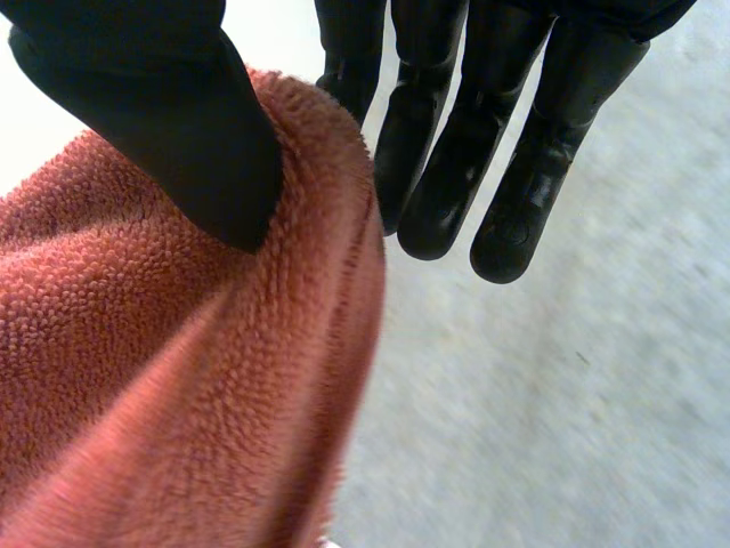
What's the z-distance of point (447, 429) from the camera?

28.2 in

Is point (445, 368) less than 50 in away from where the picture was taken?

Yes

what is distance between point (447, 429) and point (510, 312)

8.4 in

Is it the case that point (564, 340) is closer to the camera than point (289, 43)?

Yes

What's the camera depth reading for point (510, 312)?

27.7 in

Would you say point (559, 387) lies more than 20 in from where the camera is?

Yes

